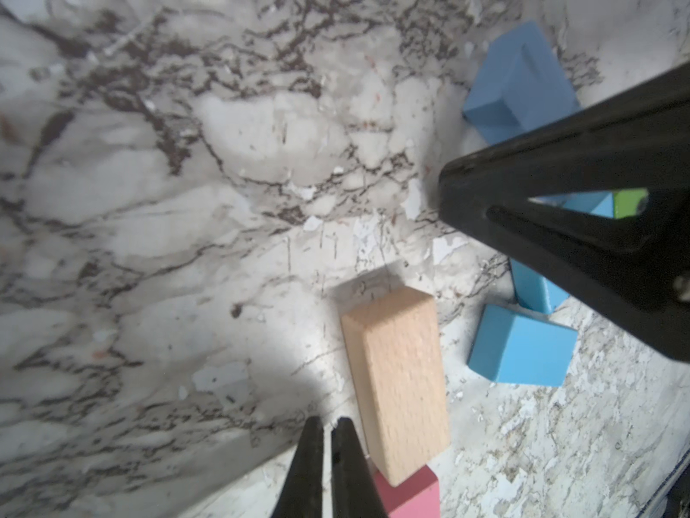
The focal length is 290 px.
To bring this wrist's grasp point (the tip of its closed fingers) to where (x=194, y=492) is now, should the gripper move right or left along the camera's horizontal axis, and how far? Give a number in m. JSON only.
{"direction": "left", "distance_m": 0.039}

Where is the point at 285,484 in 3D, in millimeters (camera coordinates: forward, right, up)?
(65, -14, -48)

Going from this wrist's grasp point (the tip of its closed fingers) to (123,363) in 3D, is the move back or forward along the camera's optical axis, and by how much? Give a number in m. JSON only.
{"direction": "back", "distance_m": 0.025}

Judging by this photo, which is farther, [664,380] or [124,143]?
[664,380]

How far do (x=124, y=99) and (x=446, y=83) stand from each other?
99 millimetres

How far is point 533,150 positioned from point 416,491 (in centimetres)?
11.3

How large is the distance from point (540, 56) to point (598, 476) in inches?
11.93

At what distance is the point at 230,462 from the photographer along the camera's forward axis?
8.7 cm

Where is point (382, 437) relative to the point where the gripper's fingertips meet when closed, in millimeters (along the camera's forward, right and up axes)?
(0, 18, -2)

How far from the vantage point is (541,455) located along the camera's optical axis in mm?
191

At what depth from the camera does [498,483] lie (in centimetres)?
17.0

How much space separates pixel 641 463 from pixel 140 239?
17.60 inches

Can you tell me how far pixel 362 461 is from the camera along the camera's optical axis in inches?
2.77

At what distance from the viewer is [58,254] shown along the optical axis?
2.36 inches

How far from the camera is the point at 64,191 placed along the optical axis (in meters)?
0.059

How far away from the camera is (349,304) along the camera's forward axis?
0.100 metres

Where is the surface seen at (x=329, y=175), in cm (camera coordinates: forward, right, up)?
(8.9, -0.5, 2.4)

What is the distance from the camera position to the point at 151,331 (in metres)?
0.071

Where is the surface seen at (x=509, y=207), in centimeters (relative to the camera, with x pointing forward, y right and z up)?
(9.4, 5.1, 1.5)

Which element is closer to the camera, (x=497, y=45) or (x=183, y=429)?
(x=183, y=429)

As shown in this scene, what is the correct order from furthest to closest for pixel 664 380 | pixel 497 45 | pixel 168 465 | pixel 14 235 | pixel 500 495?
pixel 664 380, pixel 500 495, pixel 497 45, pixel 168 465, pixel 14 235

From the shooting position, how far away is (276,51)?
0.076 m

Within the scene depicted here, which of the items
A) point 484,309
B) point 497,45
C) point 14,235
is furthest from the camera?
point 484,309

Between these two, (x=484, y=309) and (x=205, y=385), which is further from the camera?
(x=484, y=309)

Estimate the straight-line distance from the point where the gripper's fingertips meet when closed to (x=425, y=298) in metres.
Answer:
0.052

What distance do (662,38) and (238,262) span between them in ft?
0.836
